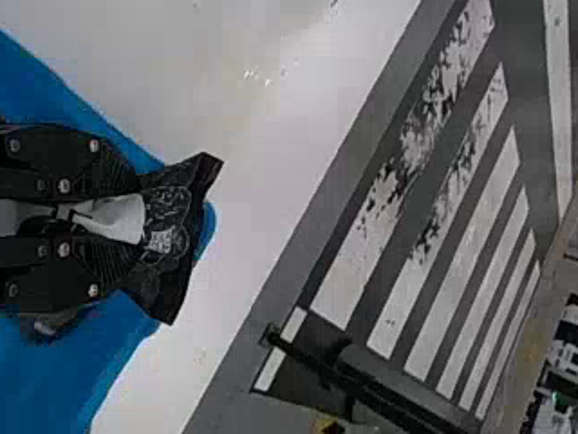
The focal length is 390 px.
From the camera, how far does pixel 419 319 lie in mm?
2982

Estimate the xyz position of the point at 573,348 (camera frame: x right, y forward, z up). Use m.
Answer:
(5.412, 7.792, -2.504)

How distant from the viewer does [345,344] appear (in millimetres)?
2268

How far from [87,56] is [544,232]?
6.192 m

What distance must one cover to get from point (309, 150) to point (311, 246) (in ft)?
4.307

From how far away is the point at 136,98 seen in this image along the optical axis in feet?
1.109

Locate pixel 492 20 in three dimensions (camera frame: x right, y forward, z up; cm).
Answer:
(134.9, 267.6, 130.8)

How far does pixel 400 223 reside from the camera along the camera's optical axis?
239.3 centimetres

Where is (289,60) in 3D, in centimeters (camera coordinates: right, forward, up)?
(0.0, 46.0, 18.4)

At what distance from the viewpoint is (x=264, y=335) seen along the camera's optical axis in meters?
1.725

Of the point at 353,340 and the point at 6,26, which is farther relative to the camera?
the point at 353,340

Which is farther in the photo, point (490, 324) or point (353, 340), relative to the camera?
point (490, 324)

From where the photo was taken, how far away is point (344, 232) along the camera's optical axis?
1991 mm

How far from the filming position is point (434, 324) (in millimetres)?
3218

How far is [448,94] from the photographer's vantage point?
8.097 feet

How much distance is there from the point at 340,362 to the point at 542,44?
10.753 ft

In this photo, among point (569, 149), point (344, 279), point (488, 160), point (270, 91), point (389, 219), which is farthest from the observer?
point (569, 149)

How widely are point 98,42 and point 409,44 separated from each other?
2.011 meters

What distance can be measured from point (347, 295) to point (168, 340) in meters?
1.810

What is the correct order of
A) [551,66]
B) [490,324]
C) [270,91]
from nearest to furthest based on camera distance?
1. [270,91]
2. [551,66]
3. [490,324]

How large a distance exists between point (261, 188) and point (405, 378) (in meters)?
3.017

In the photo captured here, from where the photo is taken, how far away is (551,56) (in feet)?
12.487

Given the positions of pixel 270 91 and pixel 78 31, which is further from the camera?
pixel 270 91
